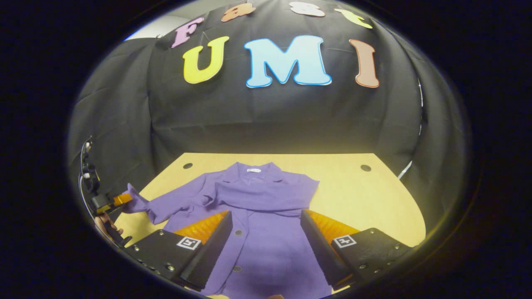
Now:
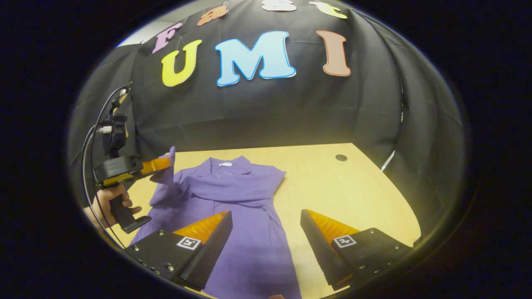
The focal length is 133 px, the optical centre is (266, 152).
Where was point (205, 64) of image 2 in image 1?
[232, 63]
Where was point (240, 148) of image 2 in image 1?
[266, 154]
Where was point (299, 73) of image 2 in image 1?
[334, 81]
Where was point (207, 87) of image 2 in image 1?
[235, 88]
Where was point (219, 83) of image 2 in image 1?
[249, 84]
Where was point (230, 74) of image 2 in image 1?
[261, 75]
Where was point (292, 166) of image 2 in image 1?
[321, 175]
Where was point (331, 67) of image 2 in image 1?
[362, 78]
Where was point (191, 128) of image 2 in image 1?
[214, 129]
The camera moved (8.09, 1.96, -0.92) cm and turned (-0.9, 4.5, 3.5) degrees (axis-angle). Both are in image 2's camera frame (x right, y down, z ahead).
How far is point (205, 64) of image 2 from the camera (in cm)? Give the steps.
In image 1: (232, 63)
Lens distortion: too large to triangulate
Depth by eye ≈ 46.4 cm
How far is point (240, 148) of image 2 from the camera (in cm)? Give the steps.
In image 1: (266, 154)
Lens distortion: small
Corrected for the turn = (266, 154) rotated by (0.9, -4.5, -3.5) degrees = (256, 152)
Shift in x = 256 - 240 = 16 px
Pixels from centre = 256 - 266 = -10 px
Depth = (focal length * move right - pixels from centre * move ahead) / shift = (133 * 8.09 - (-10) * (-0.92)) / 16 = (1075.97 - 9.2) / 16 = 1066.77 / 16 = 66.7 cm
